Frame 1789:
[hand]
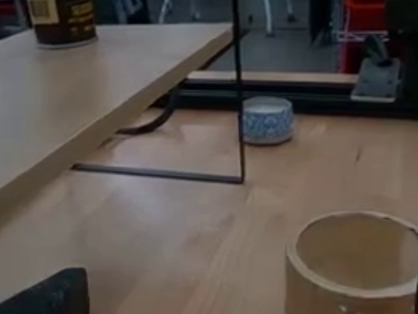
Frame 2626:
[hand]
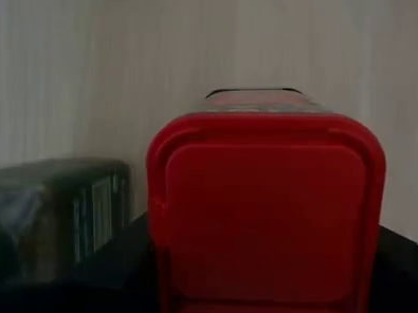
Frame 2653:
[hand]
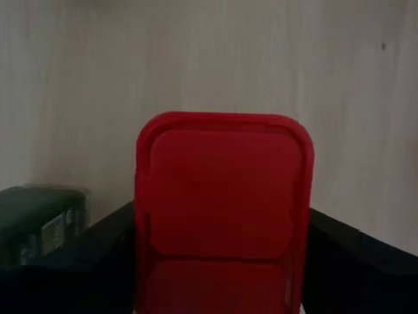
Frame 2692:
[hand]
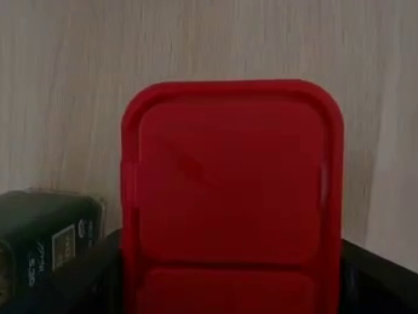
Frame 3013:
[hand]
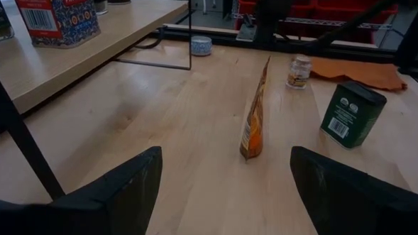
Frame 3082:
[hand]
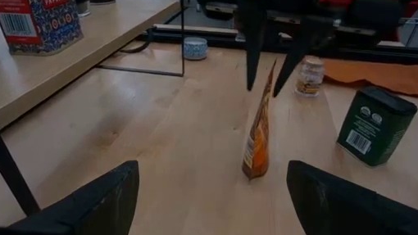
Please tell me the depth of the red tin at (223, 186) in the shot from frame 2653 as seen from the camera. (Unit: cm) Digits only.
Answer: 7.0
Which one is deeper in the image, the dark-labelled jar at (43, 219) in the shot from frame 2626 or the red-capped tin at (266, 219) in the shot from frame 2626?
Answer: dark-labelled jar
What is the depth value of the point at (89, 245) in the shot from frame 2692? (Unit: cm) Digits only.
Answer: 14.0
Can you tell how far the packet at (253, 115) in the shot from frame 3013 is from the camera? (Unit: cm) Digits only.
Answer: 28.1
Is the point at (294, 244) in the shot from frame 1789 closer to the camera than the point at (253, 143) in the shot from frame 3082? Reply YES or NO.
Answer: YES
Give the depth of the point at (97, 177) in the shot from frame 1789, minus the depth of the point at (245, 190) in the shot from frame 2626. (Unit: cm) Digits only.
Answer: 48.8
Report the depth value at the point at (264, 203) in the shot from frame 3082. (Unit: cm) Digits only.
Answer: 29.0
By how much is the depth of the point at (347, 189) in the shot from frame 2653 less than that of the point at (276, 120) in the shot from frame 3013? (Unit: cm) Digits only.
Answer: 19.4
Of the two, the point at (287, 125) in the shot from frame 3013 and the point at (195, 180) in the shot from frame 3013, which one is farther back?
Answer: point at (287, 125) in the shot from frame 3013
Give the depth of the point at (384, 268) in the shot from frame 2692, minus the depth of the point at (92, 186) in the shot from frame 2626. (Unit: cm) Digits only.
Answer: -4.3
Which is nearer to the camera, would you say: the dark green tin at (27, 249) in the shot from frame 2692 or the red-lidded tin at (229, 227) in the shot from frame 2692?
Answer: red-lidded tin
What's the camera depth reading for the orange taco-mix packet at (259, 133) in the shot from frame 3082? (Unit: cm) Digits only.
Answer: 28.4
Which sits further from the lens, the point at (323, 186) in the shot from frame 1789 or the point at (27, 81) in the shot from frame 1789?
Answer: point at (323, 186) in the shot from frame 1789
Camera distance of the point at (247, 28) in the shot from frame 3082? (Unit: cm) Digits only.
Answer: 27.1
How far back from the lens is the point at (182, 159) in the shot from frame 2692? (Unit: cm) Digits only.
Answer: 8.0
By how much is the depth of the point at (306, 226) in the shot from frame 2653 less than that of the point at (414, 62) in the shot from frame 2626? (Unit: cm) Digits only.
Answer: 8.3
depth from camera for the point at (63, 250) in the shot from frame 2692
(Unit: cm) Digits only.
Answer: 12.1
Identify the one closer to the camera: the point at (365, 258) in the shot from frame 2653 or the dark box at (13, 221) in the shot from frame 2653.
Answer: point at (365, 258) in the shot from frame 2653
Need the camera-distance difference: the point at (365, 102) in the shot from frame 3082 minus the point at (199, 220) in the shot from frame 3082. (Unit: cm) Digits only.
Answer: 6.5
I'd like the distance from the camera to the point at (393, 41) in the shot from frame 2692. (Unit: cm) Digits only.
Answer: 13.6
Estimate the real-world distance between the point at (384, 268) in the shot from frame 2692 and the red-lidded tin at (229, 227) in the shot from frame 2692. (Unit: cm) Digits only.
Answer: 3.2
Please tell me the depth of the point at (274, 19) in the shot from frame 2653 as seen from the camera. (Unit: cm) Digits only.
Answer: 13.9
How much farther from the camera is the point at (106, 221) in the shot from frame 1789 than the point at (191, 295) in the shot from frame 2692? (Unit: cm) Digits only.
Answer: 38.2
